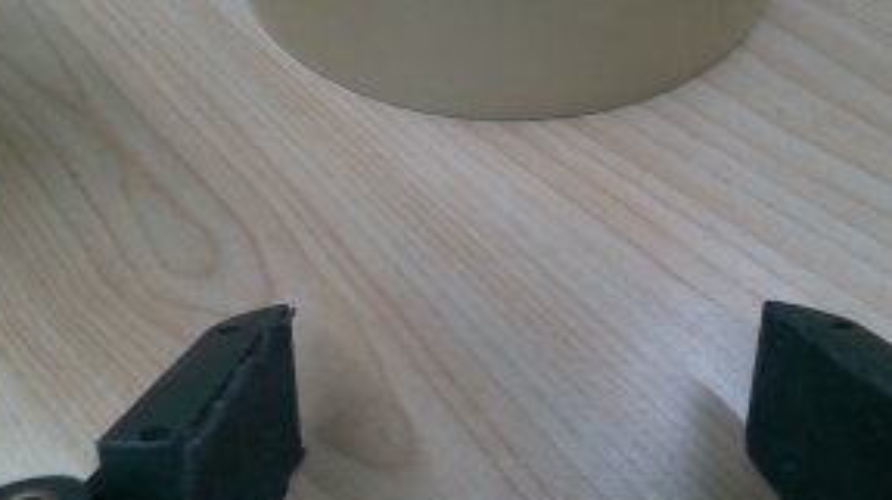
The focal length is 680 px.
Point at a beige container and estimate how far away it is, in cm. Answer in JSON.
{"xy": [464, 20], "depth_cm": 11.9}
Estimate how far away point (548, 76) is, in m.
0.13
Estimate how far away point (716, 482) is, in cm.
10.1
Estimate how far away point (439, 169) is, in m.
0.13
